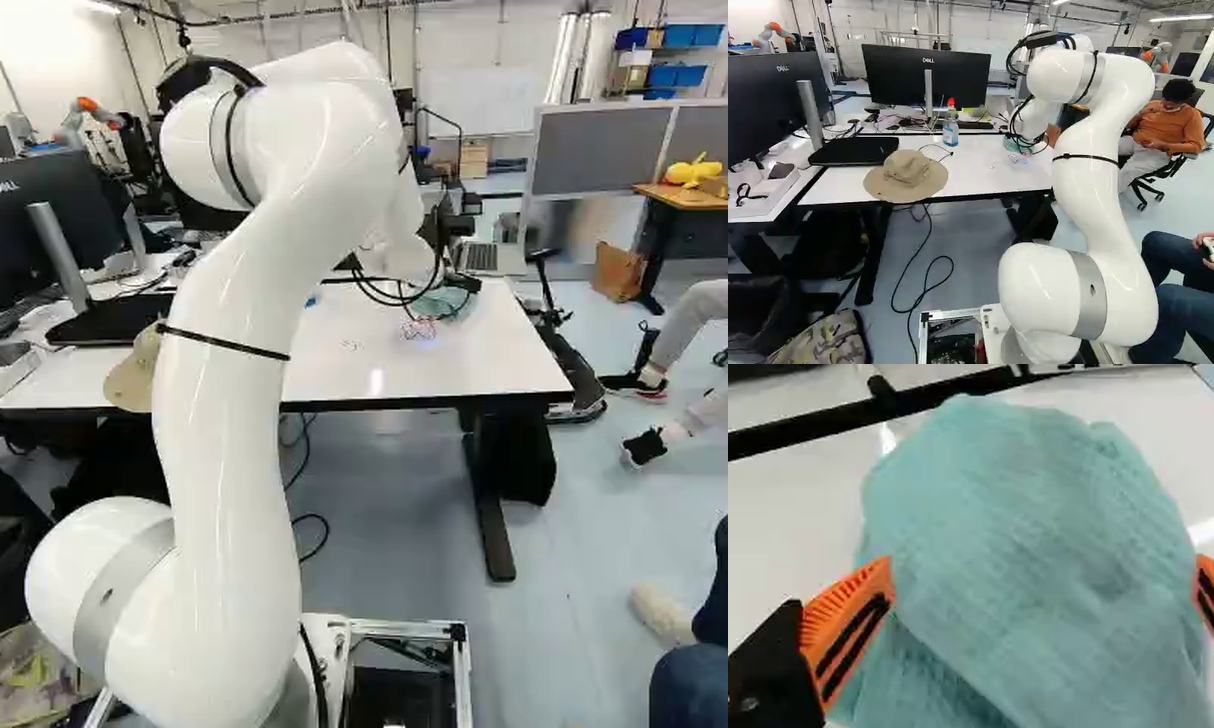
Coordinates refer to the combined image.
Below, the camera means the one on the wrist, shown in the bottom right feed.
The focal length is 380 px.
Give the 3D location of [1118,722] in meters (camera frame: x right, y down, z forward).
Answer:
(0.058, 0.069, 0.155)

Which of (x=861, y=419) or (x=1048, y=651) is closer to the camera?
(x=1048, y=651)

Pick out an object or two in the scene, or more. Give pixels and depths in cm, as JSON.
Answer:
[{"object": "crumpled towel", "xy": [1024, 564], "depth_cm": 19.6}]

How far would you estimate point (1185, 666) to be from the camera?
0.536ft

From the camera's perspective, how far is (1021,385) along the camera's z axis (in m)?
0.31

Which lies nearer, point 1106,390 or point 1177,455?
point 1177,455

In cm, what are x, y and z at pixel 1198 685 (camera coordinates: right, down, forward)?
(9.8, 6.1, 16.3)

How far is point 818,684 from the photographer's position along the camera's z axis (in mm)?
142

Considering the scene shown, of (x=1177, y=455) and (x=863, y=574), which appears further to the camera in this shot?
(x=1177, y=455)

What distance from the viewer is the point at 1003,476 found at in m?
0.22

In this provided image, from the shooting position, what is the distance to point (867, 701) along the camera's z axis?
0.690 ft

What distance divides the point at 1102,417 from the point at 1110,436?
0.334 feet

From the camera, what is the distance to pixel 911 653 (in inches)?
8.40

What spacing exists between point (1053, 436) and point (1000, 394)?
4.65 inches

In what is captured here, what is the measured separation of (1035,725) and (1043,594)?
54mm

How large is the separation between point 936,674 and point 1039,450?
5.11 inches

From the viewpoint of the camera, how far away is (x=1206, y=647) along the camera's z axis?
0.19 m

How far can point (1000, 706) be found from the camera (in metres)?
0.17
